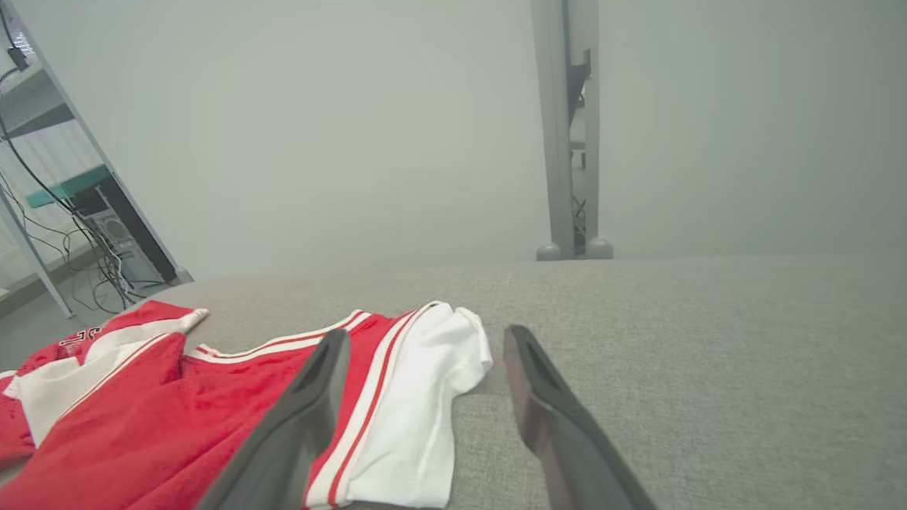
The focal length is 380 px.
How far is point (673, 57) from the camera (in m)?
0.427
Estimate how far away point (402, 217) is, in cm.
67.4
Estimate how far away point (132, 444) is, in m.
0.218
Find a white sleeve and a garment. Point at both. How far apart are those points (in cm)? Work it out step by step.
White sleeve: at (402, 469), depth ≈ 17.6 cm
Garment: at (145, 408), depth ≈ 23.9 cm
Offset in the image plane ≈ 16.5 cm
Depth offset = 23.9 − 17.6 = 6.3 cm
Distance = √(offset in the image plane² + depth offset²) = √(16.5² + 6.3²) = 17.7 cm
